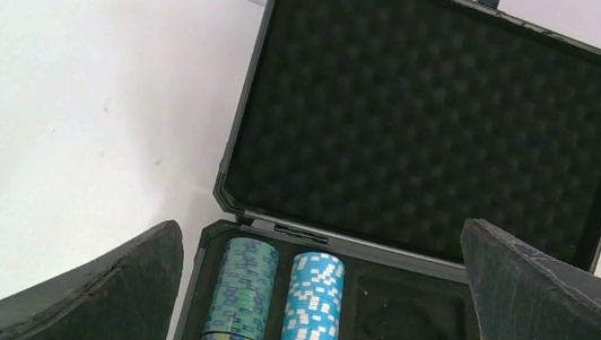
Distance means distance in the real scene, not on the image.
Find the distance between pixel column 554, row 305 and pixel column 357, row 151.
Roughly 312 millimetres
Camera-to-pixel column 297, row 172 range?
Roughly 390 millimetres
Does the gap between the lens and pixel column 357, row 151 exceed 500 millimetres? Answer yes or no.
No
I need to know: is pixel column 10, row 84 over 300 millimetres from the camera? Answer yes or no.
Yes
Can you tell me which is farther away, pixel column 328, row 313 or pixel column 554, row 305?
Pixel column 328, row 313
